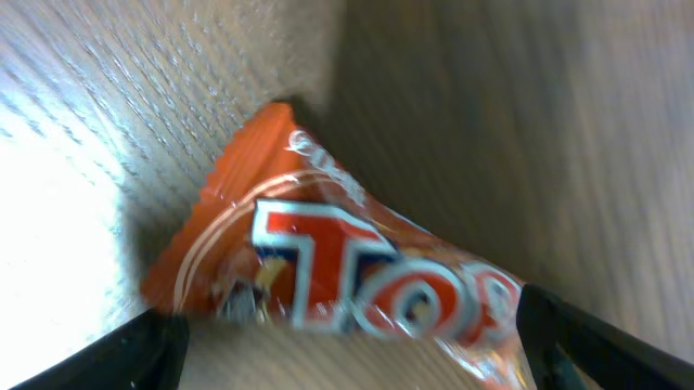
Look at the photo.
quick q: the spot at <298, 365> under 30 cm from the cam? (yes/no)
yes
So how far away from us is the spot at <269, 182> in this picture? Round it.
From where the picture was taken, the spot at <269, 182> is about 8 cm away.
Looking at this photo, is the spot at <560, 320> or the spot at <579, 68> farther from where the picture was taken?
Given the spot at <560, 320> and the spot at <579, 68>, the farther one from the lens is the spot at <579, 68>.
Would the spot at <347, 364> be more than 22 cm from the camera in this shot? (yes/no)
no
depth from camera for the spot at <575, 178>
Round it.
As far as I can tell, the spot at <575, 178> is 14 cm from the camera.
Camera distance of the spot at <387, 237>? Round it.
From the viewpoint of this photo, the spot at <387, 237> is 9 cm away.
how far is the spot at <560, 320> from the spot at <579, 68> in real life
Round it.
The segment joining the spot at <579, 68> and the spot at <560, 320> has a length of 10 cm.
